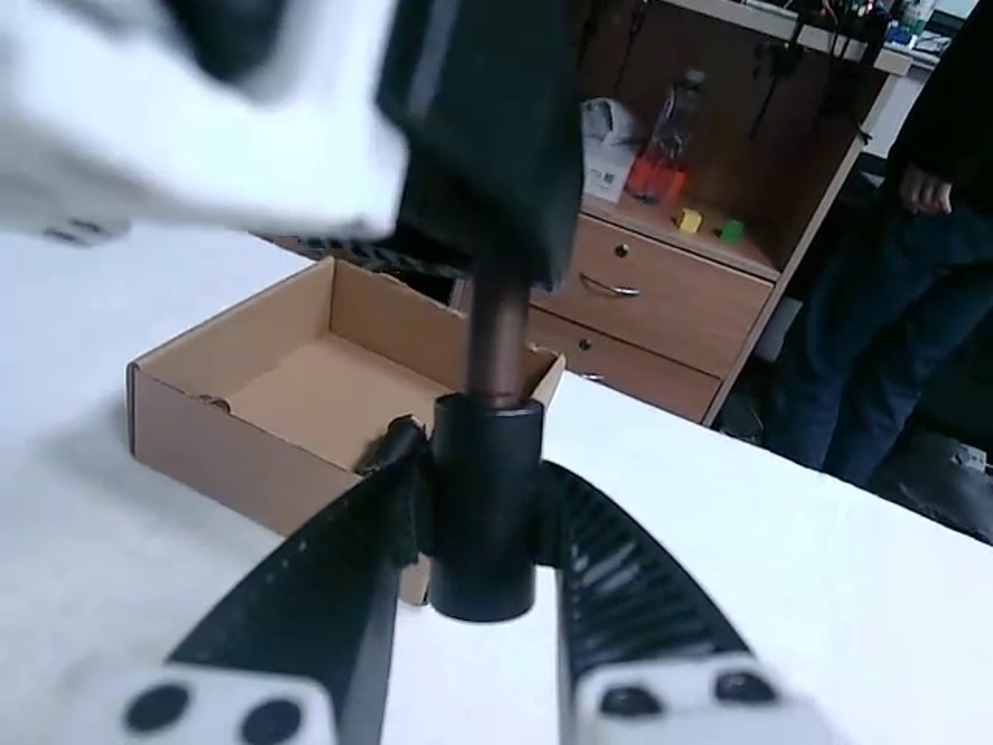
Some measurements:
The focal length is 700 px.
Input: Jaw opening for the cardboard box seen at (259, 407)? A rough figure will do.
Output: It measures about 10 centimeters.
